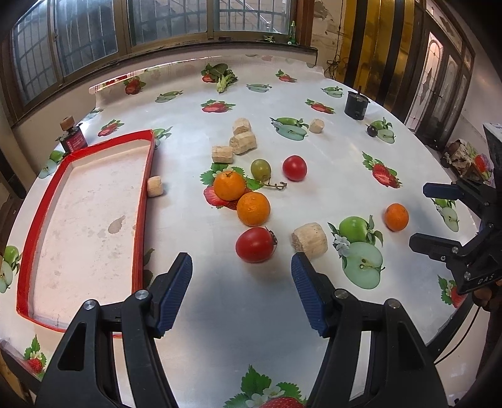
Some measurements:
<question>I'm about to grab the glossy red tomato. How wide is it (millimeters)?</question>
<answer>38</answer>
